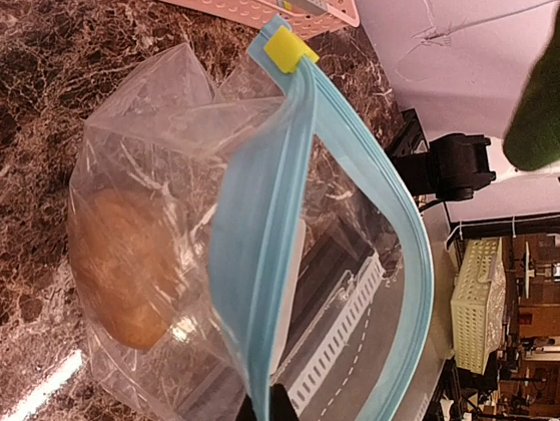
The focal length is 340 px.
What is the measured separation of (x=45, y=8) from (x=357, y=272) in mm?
413

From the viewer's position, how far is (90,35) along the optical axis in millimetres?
201

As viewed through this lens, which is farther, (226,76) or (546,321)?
(546,321)

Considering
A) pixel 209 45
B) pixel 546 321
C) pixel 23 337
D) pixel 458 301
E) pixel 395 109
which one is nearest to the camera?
pixel 23 337

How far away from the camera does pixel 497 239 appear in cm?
66.7

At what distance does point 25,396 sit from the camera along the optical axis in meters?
0.147

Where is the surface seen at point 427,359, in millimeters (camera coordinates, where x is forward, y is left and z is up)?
(578, -287, -283)

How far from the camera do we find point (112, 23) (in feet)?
0.703

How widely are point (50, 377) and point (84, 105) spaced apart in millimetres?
179

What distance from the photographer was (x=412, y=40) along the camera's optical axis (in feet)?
1.846

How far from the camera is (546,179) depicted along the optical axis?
53.9cm

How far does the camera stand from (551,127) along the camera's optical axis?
9.6 cm

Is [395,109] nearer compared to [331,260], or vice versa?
[331,260]

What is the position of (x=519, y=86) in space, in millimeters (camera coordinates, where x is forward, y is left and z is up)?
(501, -444, 227)

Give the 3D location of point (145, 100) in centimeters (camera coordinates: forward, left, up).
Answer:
(23.2, 9.8, 8.2)

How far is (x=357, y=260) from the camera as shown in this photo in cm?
41.3

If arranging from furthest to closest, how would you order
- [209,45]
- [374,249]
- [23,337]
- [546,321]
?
[546,321] > [374,249] > [209,45] > [23,337]

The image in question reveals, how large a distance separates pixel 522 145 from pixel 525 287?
183.55 inches

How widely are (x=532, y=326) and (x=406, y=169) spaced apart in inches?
177.86

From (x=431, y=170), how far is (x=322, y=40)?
0.230 meters

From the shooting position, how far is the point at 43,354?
6.36 inches

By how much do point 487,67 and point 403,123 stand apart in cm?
20.2

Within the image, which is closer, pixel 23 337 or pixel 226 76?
pixel 23 337
